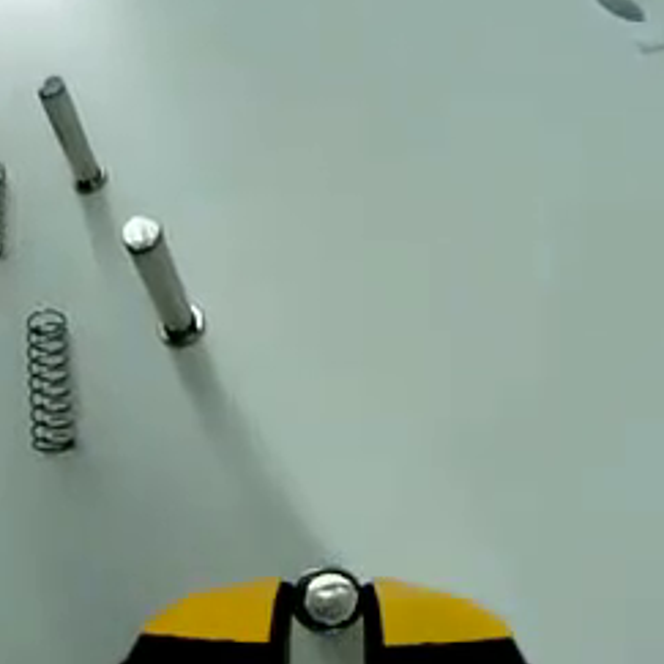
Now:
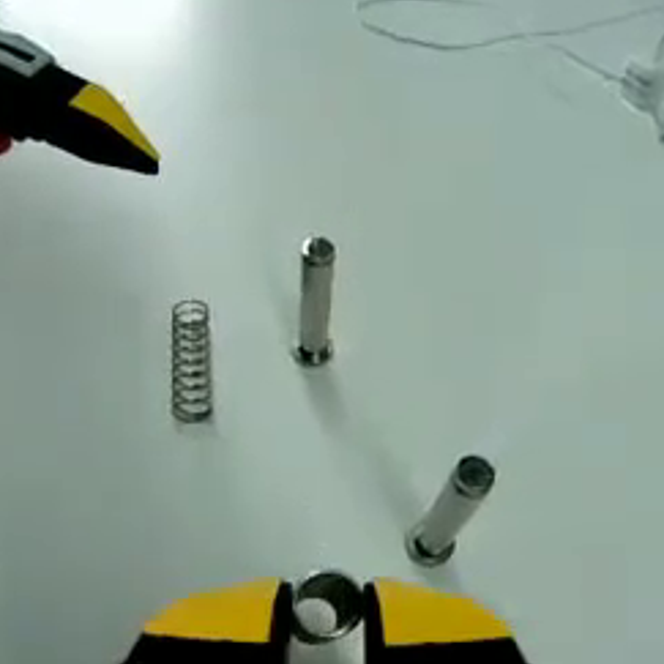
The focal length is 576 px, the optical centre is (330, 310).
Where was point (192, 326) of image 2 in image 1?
out of view
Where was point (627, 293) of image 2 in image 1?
[415, 80]
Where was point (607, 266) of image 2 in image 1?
[397, 58]
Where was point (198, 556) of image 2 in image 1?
out of view
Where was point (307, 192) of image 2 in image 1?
[102, 51]
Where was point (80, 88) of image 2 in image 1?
out of view
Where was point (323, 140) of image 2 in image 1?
[125, 4]
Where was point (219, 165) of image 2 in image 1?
[32, 48]
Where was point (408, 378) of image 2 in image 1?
[172, 186]
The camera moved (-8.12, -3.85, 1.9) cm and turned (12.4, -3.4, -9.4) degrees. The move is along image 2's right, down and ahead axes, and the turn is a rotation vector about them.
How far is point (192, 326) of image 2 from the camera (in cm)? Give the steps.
Same point in image 1: out of view, so can't triangulate
Depth: about 24.0 cm
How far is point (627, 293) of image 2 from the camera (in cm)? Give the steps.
Same point in image 1: (415, 80)
Lens distortion: too large to triangulate
Depth: about 27.6 cm
